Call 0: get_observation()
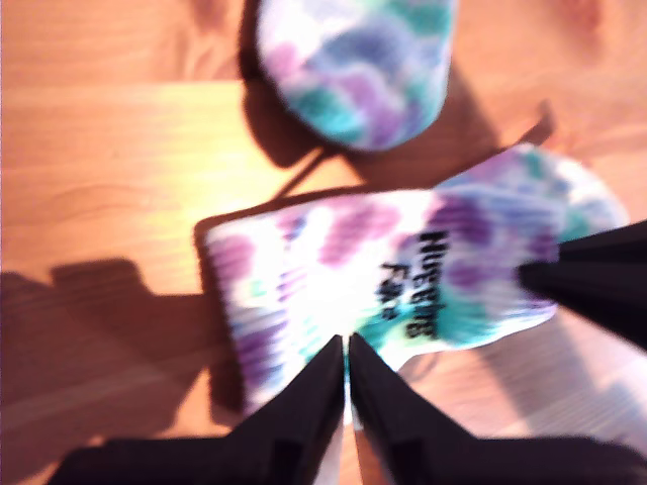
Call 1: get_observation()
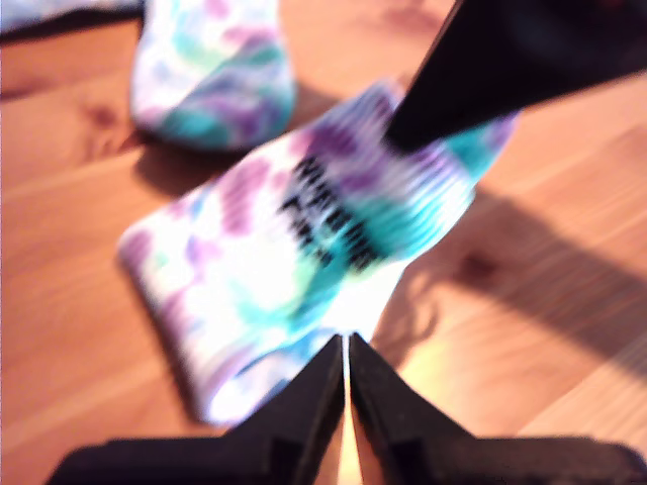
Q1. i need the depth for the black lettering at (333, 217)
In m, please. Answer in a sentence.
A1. The photo places the black lettering at (333, 217) at a depth of 0.183m.

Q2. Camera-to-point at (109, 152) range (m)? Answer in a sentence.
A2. The distance from the camera to the point at (109, 152) is 0.209m.

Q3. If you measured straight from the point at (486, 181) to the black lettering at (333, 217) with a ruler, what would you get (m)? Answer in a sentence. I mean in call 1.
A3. The point at (486, 181) and the black lettering at (333, 217) sit about 0.106m from each other.

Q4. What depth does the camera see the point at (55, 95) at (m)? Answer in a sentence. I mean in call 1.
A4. The distance between the lens and the point at (55, 95) is 0.216m.

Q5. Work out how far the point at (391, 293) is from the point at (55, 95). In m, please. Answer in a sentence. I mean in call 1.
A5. The segment joining the point at (391, 293) and the point at (55, 95) has a length of 0.183m.

